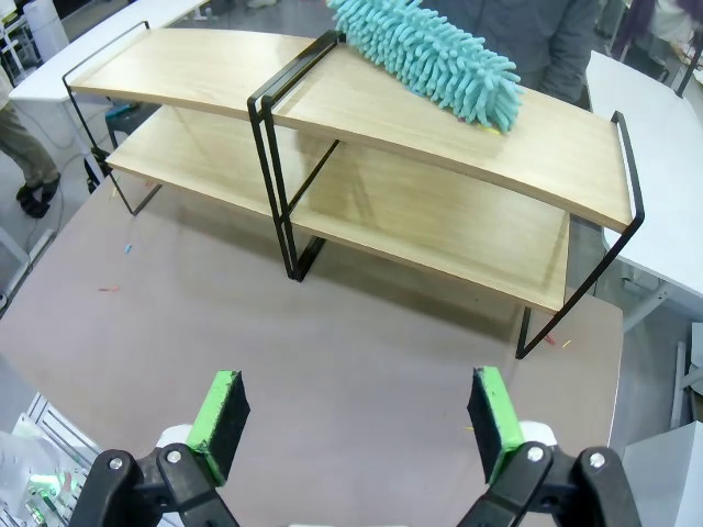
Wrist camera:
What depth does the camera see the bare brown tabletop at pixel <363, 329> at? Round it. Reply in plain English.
I'd say 63 cm.
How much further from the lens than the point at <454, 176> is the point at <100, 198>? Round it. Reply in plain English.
Looks like 21 cm.
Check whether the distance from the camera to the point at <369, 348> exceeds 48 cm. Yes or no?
yes
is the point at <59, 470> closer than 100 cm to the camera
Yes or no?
yes
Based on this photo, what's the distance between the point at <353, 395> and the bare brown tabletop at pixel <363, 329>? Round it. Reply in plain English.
About 11 cm.
